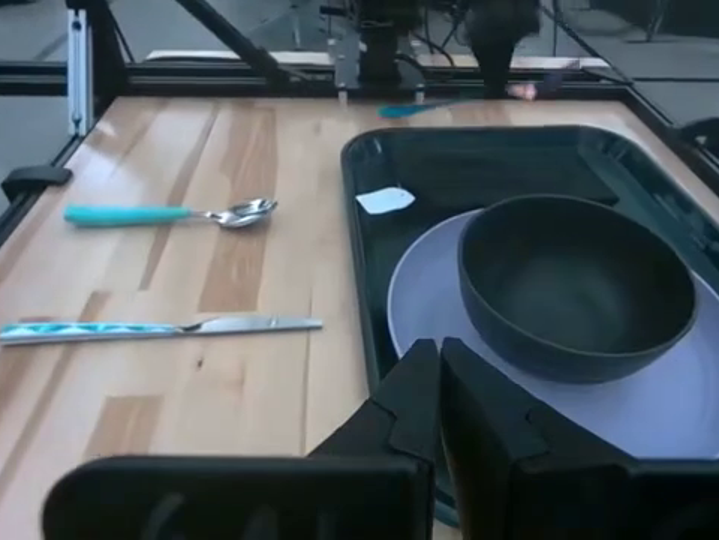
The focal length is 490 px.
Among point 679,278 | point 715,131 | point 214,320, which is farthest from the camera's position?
point 715,131

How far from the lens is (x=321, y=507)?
3.6cm

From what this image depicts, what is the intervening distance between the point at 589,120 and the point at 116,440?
0.652 meters

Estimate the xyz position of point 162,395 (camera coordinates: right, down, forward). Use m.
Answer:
(-0.131, 0.084, 0.333)

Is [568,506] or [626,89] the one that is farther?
[626,89]

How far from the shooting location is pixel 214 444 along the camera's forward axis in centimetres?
30.6

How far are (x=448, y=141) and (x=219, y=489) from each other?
0.574 m

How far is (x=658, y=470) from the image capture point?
0.111 feet

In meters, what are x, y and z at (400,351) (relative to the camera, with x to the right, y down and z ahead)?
(0.027, 0.053, 0.316)

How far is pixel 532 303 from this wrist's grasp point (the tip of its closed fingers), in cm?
26.9

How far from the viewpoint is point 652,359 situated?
0.259 m

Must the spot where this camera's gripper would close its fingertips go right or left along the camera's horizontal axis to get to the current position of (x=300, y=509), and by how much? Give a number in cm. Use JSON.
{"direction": "left", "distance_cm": 2.2}

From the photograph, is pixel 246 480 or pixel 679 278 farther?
pixel 679 278

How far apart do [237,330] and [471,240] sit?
18.5cm

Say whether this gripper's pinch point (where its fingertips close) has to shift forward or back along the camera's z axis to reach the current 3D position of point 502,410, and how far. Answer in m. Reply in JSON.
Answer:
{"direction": "back", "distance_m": 0.038}

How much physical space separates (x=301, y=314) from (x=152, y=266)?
0.143m

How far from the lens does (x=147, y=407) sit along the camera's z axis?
326mm

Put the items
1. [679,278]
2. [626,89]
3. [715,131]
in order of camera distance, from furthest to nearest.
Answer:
1. [626,89]
2. [715,131]
3. [679,278]

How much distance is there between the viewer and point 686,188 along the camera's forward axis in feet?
1.717

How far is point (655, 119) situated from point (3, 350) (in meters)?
0.746

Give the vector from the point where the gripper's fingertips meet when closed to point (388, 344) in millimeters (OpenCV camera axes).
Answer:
(4, 33, 237)

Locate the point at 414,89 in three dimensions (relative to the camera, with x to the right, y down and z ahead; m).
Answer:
(0.077, -0.252, 0.678)

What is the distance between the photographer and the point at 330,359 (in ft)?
1.161

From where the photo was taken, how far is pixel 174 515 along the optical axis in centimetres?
3.7

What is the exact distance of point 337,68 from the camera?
27.37 inches

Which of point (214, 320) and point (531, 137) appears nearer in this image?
point (214, 320)

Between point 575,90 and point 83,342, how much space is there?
69.2 centimetres
